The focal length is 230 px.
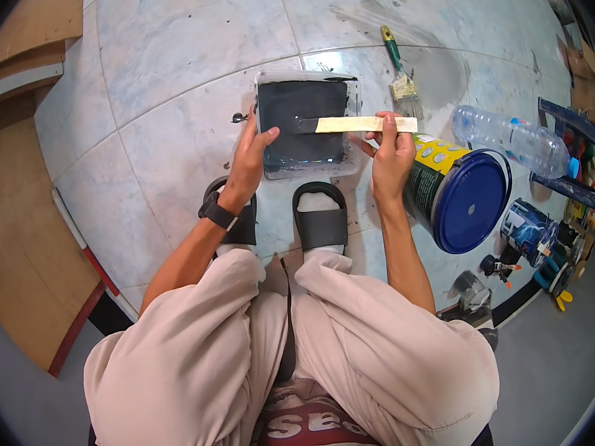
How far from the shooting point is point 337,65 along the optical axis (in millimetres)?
343

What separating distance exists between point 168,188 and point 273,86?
29.2 cm

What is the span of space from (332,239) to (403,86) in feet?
1.118

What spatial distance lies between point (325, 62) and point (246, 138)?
209mm

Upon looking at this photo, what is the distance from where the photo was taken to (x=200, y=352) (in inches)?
5.54

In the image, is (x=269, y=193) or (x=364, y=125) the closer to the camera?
(x=364, y=125)

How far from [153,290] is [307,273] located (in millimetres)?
274

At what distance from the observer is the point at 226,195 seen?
0.322 m

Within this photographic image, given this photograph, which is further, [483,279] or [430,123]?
[483,279]

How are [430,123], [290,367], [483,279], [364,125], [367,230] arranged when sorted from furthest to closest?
[483,279]
[367,230]
[430,123]
[364,125]
[290,367]

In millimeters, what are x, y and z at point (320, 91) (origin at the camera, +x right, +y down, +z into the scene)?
(38, -216, 332)

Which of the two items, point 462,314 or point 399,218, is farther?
point 462,314

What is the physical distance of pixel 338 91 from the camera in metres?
0.333

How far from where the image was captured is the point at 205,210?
0.318 meters

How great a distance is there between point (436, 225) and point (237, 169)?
305mm

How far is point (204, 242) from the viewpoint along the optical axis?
1.046 ft

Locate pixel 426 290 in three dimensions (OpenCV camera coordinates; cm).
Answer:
(21.4, 11.2, 32.6)

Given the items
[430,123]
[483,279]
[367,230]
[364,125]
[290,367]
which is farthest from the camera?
[483,279]

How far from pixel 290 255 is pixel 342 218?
0.510 ft

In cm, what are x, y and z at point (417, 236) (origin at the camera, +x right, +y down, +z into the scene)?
(33.2, 3.8, 57.3)

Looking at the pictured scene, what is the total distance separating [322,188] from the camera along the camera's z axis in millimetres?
451

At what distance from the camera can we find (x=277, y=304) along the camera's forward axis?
39.6 cm

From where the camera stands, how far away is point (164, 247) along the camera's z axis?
0.488m
